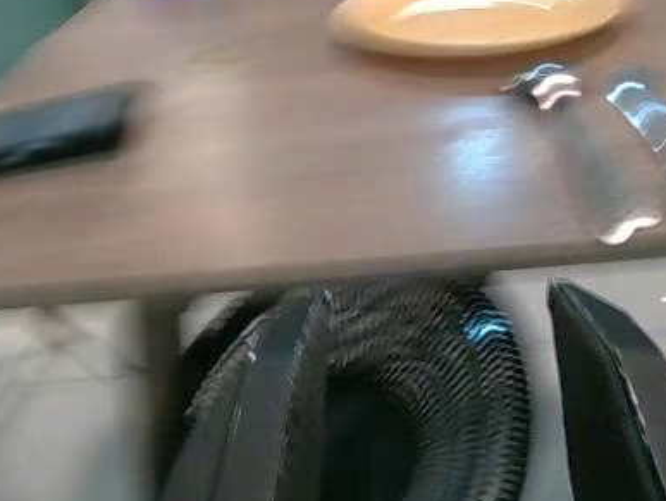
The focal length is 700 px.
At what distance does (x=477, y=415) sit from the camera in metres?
0.54

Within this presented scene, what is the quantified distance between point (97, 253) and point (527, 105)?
22.6cm

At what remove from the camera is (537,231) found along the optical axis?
0.27m

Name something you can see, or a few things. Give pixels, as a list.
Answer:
- plate [482, 2]

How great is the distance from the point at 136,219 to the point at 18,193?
8.8 cm

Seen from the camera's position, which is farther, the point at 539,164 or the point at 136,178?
the point at 136,178

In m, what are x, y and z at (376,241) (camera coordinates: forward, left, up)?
(0.289, -0.018, 0.004)

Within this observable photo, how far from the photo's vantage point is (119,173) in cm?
38.7

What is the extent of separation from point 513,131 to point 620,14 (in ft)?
0.61

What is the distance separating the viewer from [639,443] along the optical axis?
72 millimetres

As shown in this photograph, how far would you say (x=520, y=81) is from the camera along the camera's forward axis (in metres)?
0.38

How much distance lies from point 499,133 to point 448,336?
232 millimetres

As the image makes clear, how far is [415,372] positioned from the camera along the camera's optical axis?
535 millimetres

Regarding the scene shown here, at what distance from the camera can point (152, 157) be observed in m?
0.40

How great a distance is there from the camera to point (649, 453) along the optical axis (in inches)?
2.79

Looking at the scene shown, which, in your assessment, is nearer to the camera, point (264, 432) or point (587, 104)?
point (264, 432)

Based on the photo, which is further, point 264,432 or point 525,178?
point 525,178

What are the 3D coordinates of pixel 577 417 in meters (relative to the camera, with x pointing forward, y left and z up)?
(0.090, -0.032, -0.022)
